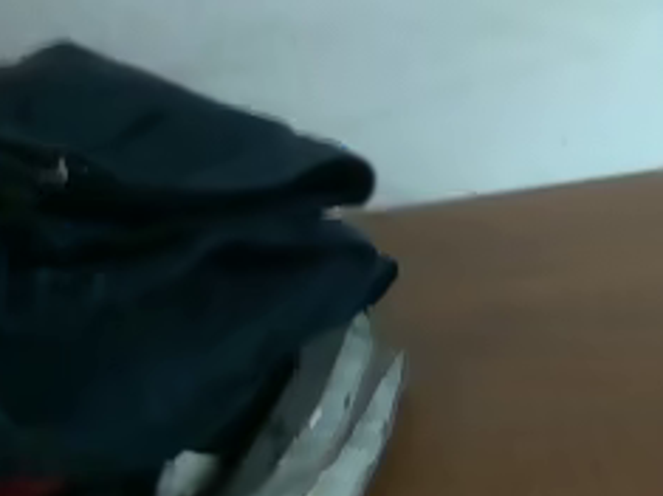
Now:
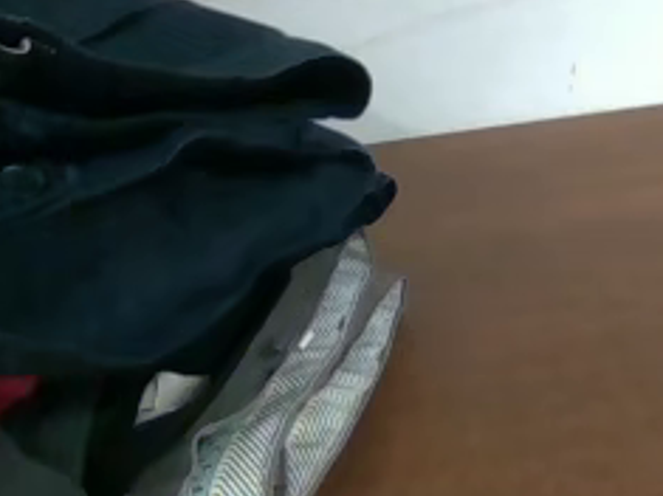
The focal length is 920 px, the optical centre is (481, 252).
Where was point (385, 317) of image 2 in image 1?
[387, 391]
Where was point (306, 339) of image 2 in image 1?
[314, 418]
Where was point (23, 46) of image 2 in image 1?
[59, 167]
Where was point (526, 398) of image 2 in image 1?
[522, 472]
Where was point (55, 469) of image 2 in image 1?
out of view
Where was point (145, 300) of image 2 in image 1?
[169, 396]
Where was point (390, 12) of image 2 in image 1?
[388, 89]
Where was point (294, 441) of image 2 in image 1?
out of view
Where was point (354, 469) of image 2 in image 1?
out of view
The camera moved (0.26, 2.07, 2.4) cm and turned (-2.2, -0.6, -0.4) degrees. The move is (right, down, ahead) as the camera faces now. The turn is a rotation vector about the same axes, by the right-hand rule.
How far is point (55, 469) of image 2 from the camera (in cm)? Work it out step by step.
In image 1: out of view, so can't triangulate
Estimated depth ≈ 26.4 cm
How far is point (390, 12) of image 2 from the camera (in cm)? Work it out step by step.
In image 1: (388, 89)
Lens distortion: small
Corrected for the turn = (388, 89) rotated by (2.2, 0.6, 0.4) degrees = (398, 52)
Parallax in y = 52 − 12 = 40 px
Pixels from centre = 52 − 252 = -200 px
Depth = (focal length × move down − pixels from centre × move ahead) / parallax = (920 × 2.07 − (-200) × 2.4) / 40 = (1904.4 − (-480)) / 40 = 2384.4 / 40 = 59.6 cm
